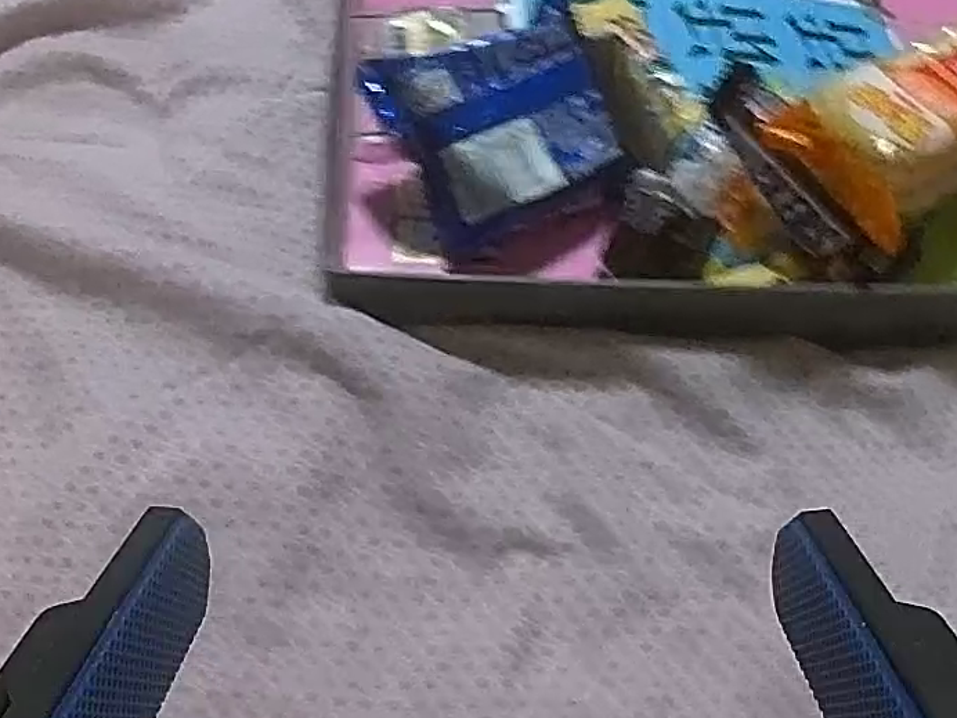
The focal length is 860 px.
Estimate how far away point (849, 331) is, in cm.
23.8
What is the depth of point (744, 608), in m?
0.20
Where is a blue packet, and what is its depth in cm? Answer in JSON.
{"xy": [504, 127], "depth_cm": 23.3}
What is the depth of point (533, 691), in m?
0.18
